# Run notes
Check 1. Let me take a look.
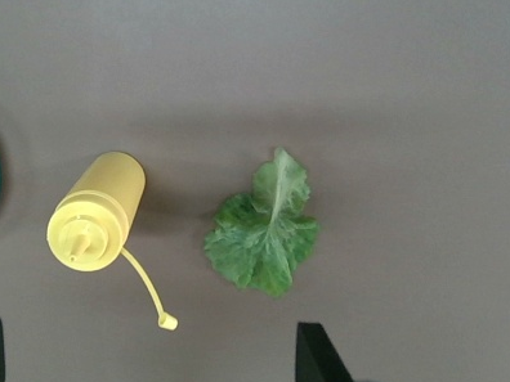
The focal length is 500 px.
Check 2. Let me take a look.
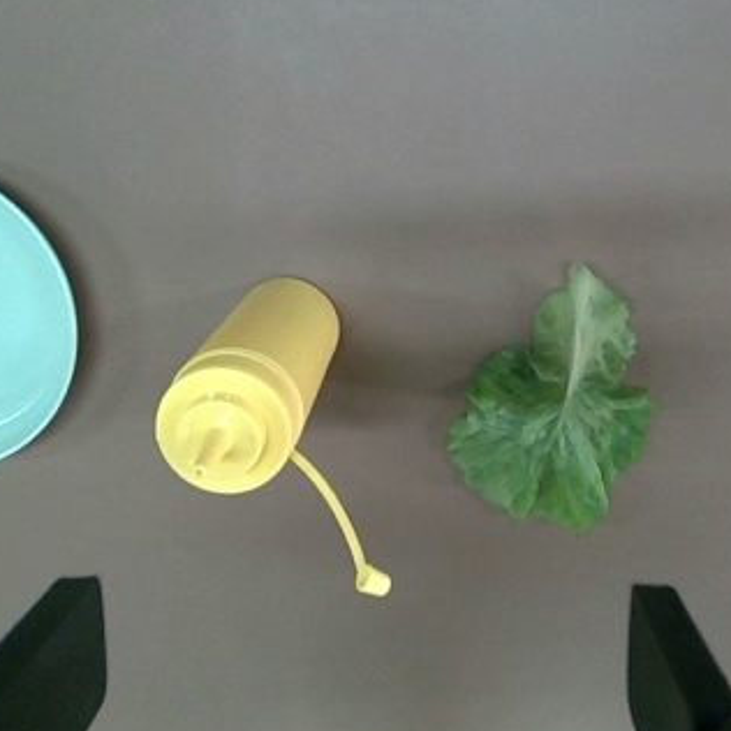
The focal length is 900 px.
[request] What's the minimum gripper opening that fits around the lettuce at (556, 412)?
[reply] roughly 4 in
